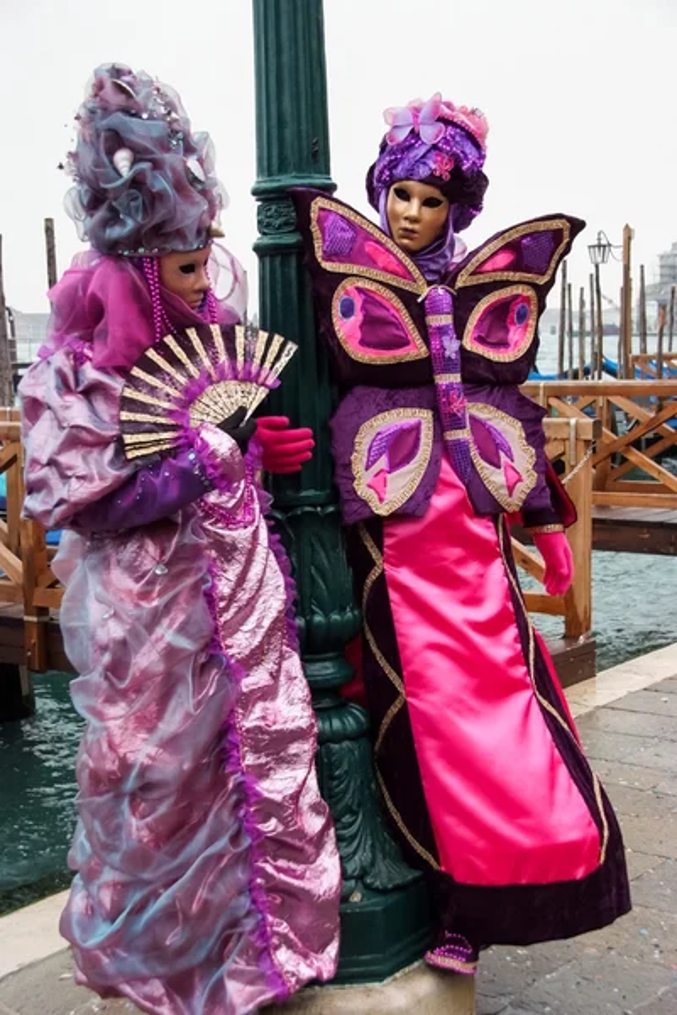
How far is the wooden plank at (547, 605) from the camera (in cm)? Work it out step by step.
Edge pixels: (524, 601), (566, 606)
True size ~ 18.4 cm
Size in the image = sqrt((566 - 524)**2 + (606 - 601)**2) = 42 px
Focal length ~ 1360 px
Distance from the camera = focal length * true size / size in the image = 1360 * 18.4 / 42 = 595.8 cm
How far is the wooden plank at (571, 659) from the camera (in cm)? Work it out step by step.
Edge pixels: (564, 637), (564, 689)
True size ~ 21.1 cm
Size in the image = 689 - 637 = 52 px
Distance from the camera = focal length * true size / size in the image = 1360 * 21.1 / 52 = 551.8 cm
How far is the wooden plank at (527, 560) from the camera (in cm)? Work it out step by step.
Edge pixels: (511, 538), (540, 583)
True size ~ 23.6 cm
Size in the image = sqrt((540 - 511)**2 + (583 - 538)**2) = 54 px
Distance from the camera = focal length * true size / size in the image = 1360 * 23.6 / 54 = 594.4 cm
